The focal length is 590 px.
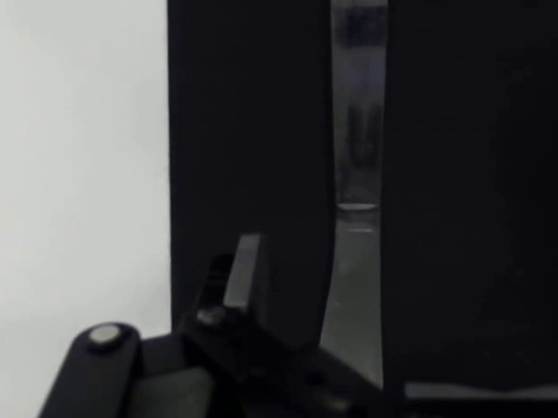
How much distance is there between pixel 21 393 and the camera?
0.679ft

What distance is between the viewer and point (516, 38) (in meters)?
0.153

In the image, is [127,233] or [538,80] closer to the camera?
[538,80]

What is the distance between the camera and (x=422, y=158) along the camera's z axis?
166 millimetres

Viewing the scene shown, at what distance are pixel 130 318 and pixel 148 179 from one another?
0.048m

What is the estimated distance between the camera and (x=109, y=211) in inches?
7.16

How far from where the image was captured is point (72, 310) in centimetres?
19.4

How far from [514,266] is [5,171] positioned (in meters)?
0.156

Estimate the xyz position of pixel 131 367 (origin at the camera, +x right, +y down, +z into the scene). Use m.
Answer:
(-0.025, 0.027, 0.103)

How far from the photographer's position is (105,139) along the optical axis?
175 millimetres

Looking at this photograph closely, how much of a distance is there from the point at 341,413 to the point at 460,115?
0.103 m

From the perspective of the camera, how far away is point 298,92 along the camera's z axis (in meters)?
0.164

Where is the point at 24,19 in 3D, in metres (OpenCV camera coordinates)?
(-0.071, -0.053, 0.166)

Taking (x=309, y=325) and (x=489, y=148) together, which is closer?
(x=489, y=148)

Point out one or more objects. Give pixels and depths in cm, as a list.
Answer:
- shiny metal knife [357,134]: 16.4 cm
- black mat [498,91]: 15.8 cm

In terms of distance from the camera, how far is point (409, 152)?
0.166 m

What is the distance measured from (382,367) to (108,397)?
0.113m
